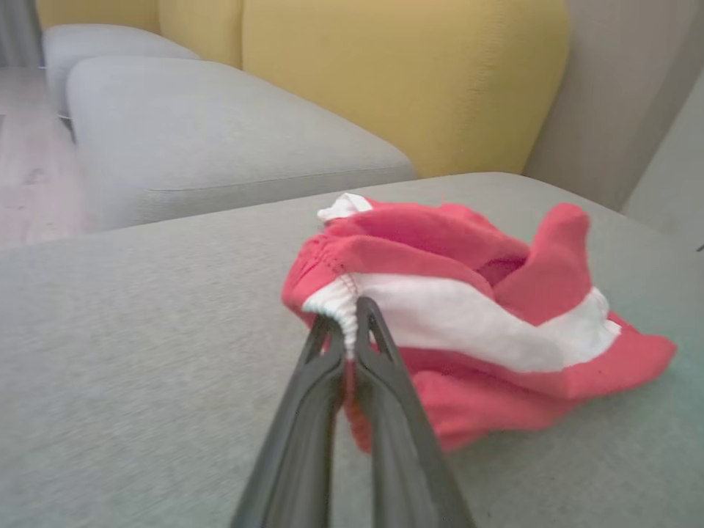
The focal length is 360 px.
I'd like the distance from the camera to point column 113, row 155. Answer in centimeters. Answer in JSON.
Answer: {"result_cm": 53.8}
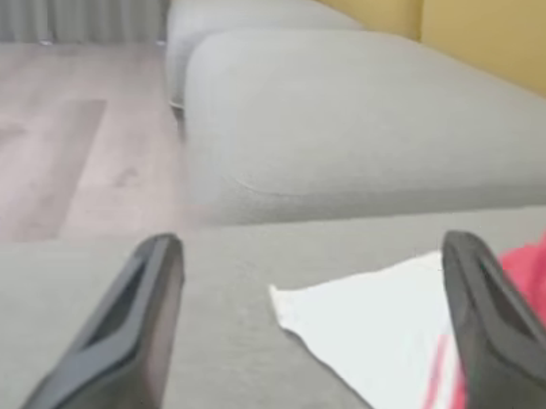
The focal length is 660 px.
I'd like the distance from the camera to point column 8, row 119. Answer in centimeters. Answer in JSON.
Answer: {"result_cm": 212.3}
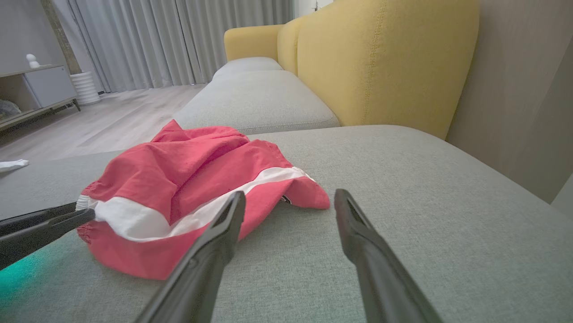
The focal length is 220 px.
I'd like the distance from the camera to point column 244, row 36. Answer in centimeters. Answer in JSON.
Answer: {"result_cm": 244.8}
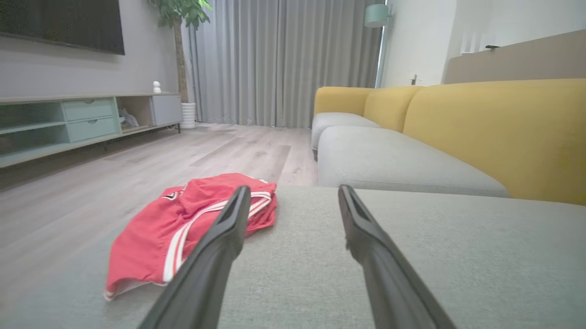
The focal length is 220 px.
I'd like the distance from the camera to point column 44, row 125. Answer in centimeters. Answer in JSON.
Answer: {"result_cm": 133.0}
